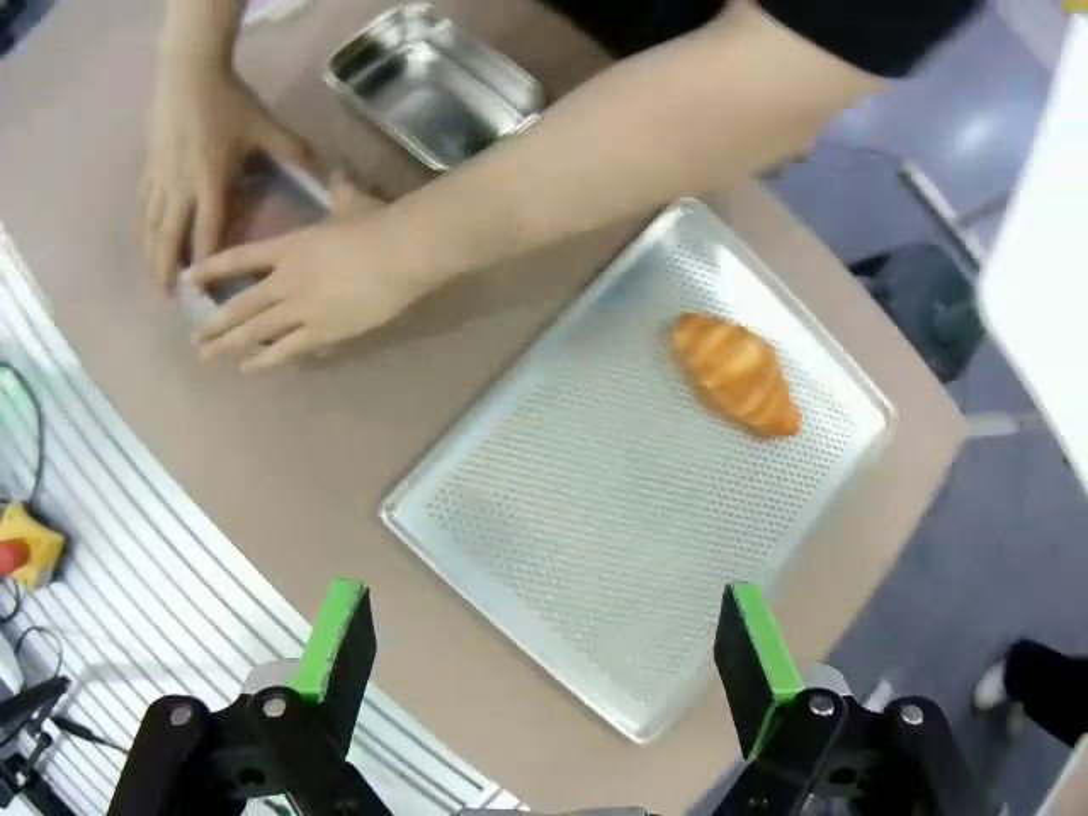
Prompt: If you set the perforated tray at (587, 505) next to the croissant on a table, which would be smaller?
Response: croissant

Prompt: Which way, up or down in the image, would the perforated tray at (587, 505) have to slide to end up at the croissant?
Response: up

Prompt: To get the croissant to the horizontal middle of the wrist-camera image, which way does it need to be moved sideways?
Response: left

